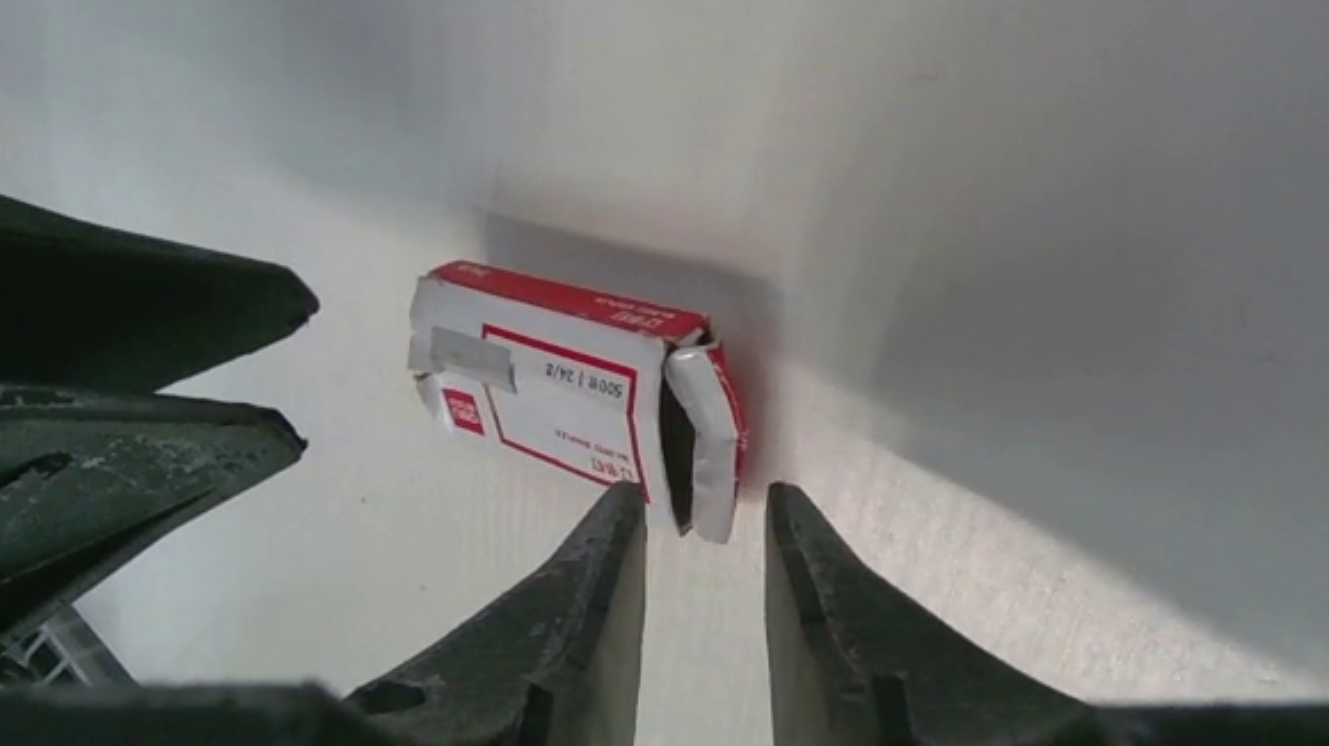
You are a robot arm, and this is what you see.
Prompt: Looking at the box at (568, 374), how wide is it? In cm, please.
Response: My estimate is 3.6 cm.

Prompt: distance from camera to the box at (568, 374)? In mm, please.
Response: 177 mm, roughly.

